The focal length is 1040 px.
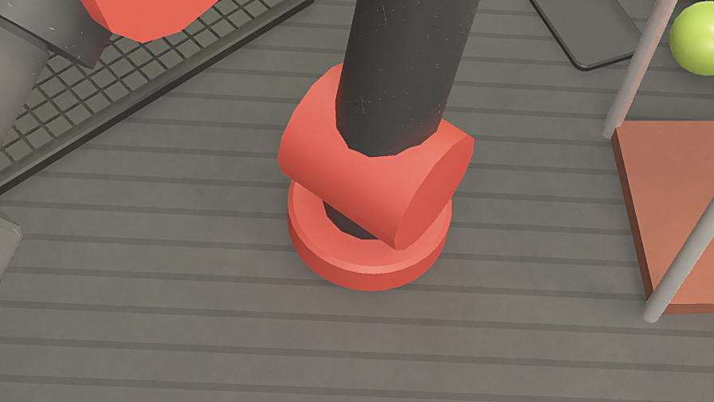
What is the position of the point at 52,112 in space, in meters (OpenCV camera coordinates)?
(-0.253, -0.074, 0.863)

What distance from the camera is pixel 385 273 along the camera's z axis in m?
0.782

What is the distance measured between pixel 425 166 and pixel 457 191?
0.165 metres

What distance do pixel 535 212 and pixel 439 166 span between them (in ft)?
0.562

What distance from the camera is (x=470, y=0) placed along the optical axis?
627 mm

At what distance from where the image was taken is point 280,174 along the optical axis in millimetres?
863

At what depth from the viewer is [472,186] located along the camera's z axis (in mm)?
869

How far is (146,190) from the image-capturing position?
84.6cm

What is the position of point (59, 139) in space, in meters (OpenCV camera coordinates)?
(-0.244, -0.050, 0.851)

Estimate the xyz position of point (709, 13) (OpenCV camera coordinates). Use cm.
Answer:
(30.9, -16.5, 91.2)

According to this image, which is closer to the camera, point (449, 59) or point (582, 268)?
point (449, 59)

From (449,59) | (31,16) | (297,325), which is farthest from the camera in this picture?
(297,325)

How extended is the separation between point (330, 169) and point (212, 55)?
238 mm

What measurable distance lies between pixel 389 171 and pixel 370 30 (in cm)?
10.6

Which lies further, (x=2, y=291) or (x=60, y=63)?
(x=60, y=63)

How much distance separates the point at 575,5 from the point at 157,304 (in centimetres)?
48.3

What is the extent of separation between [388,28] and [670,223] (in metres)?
0.333

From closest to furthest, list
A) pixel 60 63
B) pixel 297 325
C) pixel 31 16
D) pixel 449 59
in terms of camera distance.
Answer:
pixel 31 16 → pixel 449 59 → pixel 297 325 → pixel 60 63

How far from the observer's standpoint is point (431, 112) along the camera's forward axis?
69.2 cm

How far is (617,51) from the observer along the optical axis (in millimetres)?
952

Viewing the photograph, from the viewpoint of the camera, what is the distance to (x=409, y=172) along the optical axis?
70.6cm

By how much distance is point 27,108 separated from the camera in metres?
0.867
